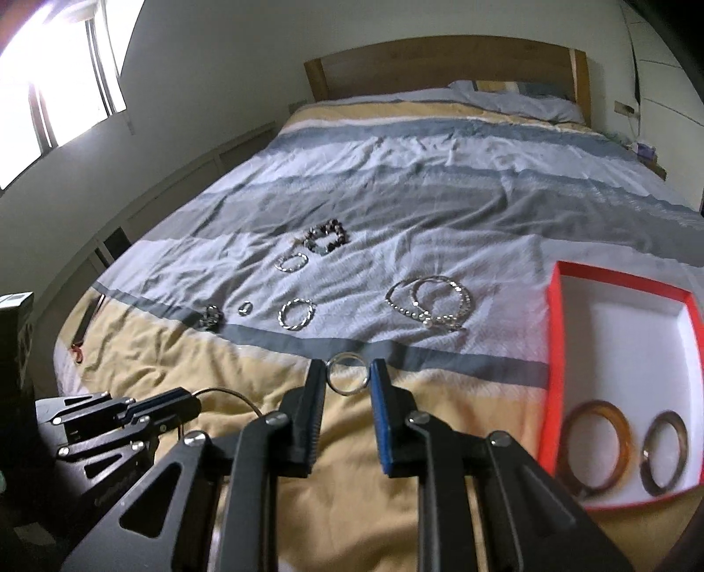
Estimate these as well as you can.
(1) Looking at this photo, what's the depth of the point at [298, 67], in centimeters? Reply in plain English.
Solution: Depth: 137.6 cm.
(2) Looking at this photo, what's the depth of the point at [271, 309], in centimeters? Reply in plain English.
Solution: Depth: 29.3 cm.
(3) Looking at this photo, what's the depth of the point at [541, 235], in centimeters? Reply in plain English.
Solution: Depth: 27.3 cm.
